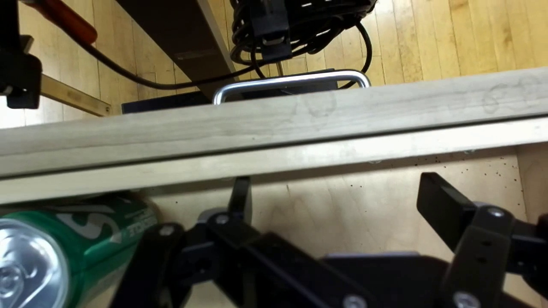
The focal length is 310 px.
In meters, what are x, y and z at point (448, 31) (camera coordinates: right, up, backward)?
(0.530, 0.368, -0.966)

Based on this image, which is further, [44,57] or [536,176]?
[44,57]

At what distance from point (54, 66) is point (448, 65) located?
1.214 m

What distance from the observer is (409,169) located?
9.32 inches

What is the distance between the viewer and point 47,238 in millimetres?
128

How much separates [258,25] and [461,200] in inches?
5.94

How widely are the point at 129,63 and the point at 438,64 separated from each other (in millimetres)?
953

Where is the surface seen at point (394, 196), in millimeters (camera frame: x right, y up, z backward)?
(89, -35, -236)

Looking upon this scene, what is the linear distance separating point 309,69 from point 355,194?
0.777 metres

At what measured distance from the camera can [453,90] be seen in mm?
150

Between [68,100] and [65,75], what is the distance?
0.824 metres

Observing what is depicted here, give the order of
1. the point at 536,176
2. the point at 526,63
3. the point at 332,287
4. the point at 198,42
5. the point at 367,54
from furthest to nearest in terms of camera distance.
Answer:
the point at 526,63
the point at 198,42
the point at 367,54
the point at 536,176
the point at 332,287

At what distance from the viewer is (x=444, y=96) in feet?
0.490

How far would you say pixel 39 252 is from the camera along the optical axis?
0.127 m

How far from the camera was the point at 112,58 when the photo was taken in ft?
3.175

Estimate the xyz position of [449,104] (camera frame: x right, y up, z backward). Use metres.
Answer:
(0.082, 0.022, -0.149)

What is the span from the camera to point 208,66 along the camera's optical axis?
1.799 feet

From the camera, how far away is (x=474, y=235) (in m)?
0.093

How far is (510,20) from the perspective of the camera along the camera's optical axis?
0.968 metres

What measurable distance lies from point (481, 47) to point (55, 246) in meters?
1.159

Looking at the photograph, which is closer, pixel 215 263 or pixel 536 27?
pixel 215 263

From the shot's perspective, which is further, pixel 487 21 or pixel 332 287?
pixel 487 21

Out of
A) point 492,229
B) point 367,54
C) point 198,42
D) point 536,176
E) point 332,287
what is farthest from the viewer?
point 198,42
